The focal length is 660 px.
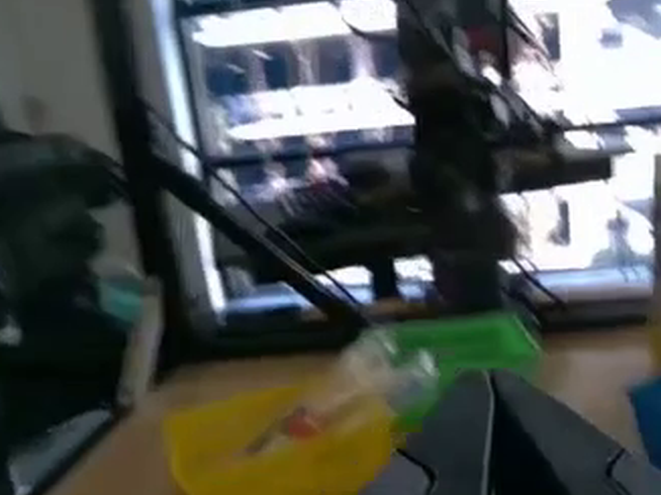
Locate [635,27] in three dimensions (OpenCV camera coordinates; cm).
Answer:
(155.6, -113.0, 318.1)

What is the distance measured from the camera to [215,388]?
2.332 feet

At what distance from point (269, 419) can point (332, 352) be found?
23.2 cm

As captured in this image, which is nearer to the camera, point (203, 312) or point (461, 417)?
point (461, 417)

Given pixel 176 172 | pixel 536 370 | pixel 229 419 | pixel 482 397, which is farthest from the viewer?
pixel 176 172

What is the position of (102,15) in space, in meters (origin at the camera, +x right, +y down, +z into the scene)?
(-0.228, -0.236, 0.720)

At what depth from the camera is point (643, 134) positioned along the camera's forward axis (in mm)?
3250

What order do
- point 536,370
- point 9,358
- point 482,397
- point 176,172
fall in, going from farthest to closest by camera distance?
point 9,358, point 176,172, point 536,370, point 482,397

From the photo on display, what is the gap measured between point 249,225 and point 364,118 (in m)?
2.78

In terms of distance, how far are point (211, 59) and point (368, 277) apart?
2.79 metres

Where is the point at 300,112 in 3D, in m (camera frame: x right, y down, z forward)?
(-0.142, -0.709, 3.548)

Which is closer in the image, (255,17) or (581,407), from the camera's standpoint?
(581,407)

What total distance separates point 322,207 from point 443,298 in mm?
482

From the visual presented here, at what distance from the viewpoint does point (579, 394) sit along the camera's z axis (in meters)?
0.56

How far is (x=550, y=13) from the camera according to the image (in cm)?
326.7

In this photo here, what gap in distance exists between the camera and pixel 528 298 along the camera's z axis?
0.74 metres

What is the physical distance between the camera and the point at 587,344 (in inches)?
26.25

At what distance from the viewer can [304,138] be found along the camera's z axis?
11.701 feet

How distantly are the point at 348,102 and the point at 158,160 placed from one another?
111.31 inches

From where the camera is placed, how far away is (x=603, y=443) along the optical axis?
7.0cm

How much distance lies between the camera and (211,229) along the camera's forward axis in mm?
829

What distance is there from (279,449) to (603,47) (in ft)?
11.00

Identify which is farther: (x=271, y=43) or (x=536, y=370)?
(x=271, y=43)
